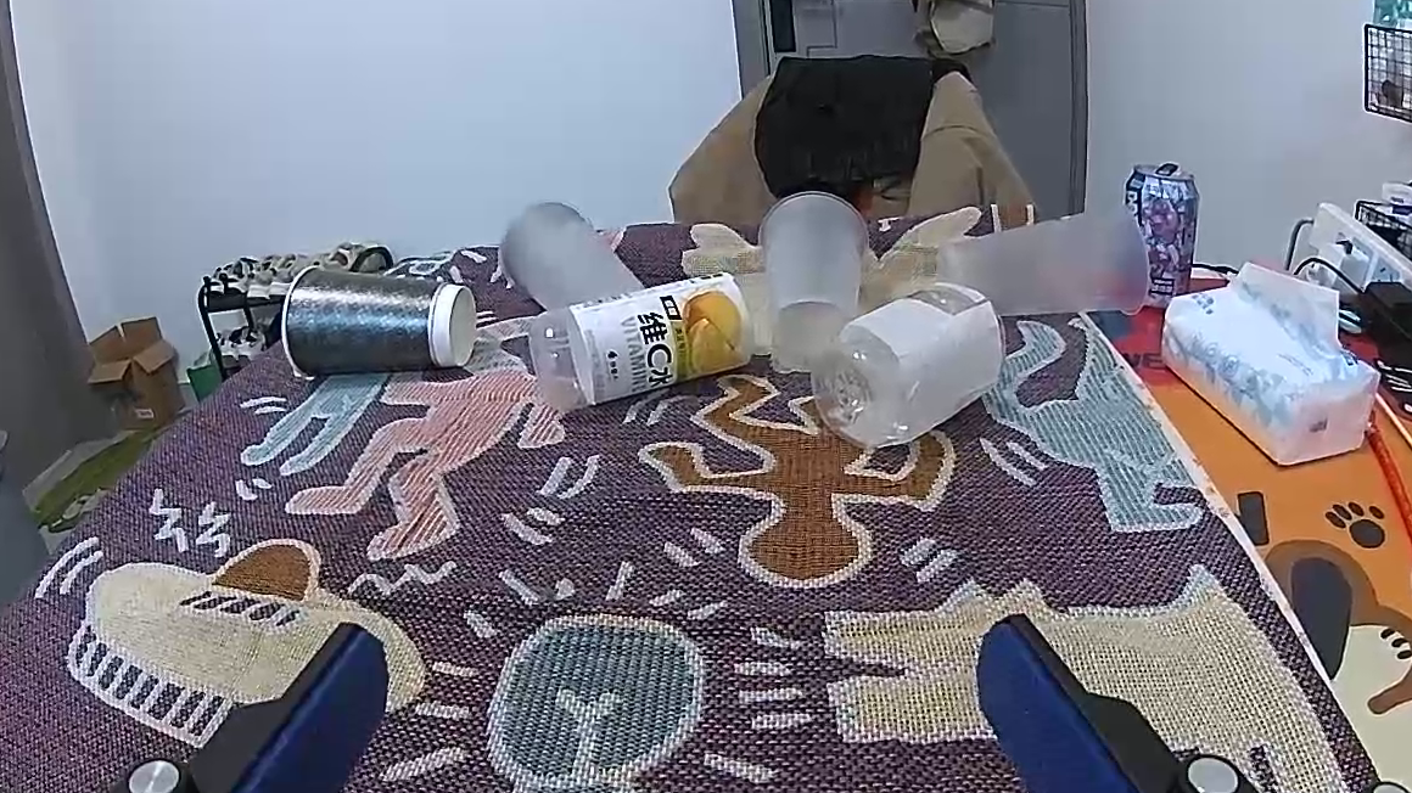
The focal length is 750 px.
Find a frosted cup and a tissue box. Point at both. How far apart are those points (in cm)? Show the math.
Frosted cup: pixel (811, 236), depth ≈ 52.6 cm
Tissue box: pixel (1258, 347), depth ≈ 34.3 cm
Difference in the image plane ≈ 26.1 cm
Depth difference = 52.6 − 34.3 = 18.3 cm
Distance = √(difference in the image plane² + depth difference²) = √(26.1² + 18.3²) = 31.9 cm
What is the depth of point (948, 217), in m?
0.618
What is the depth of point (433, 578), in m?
0.328
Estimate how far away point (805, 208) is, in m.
0.548
